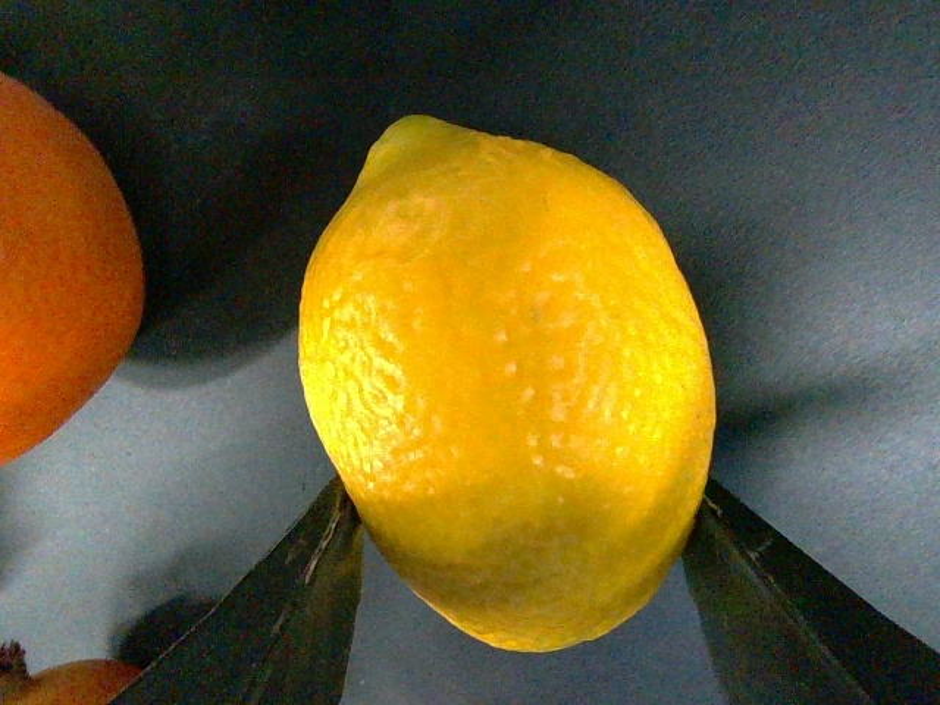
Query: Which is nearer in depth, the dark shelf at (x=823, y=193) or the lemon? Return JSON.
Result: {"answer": "lemon"}
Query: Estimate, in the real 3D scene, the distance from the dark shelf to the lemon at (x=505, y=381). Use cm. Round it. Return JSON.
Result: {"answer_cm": 7}
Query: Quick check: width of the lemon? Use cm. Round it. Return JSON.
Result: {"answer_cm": 6}
